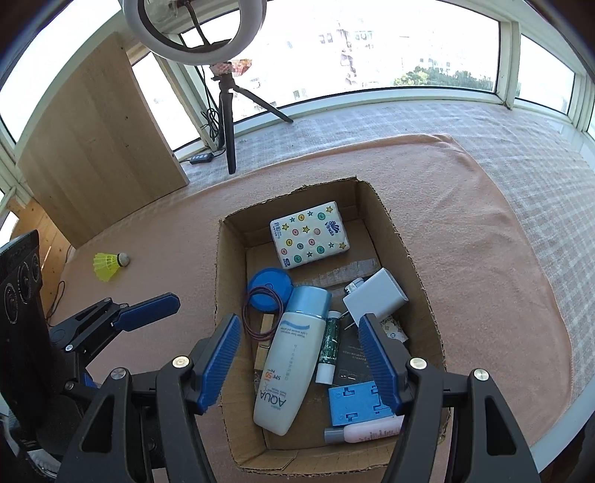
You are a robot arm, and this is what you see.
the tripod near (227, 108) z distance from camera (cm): 34.0
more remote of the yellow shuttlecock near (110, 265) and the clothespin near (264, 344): yellow shuttlecock
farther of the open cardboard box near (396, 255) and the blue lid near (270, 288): blue lid
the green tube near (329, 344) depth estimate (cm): 19.5
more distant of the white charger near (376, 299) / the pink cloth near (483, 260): pink cloth
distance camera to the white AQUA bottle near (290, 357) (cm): 18.6
